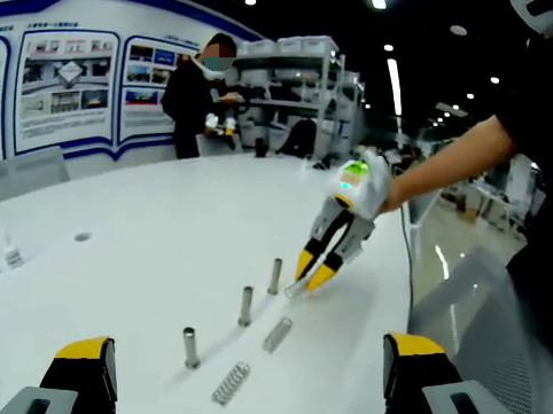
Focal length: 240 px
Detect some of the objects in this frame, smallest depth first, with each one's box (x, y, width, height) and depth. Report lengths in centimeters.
metal cylindrical rod: [184, 327, 16, 42], 22.1 cm
metal cylindrical rod: [239, 287, 13, 40], 29.0 cm
gray mesh chair: [196, 134, 46, 23], 151.3 cm
white storage bin: [301, 36, 37, 19], 185.9 cm
white storage bin: [278, 37, 24, 17], 202.9 cm
white storage bin: [247, 40, 29, 15], 224.9 cm
black backpack: [278, 119, 39, 39], 227.4 cm
white storage bin: [343, 71, 16, 14], 262.5 cm

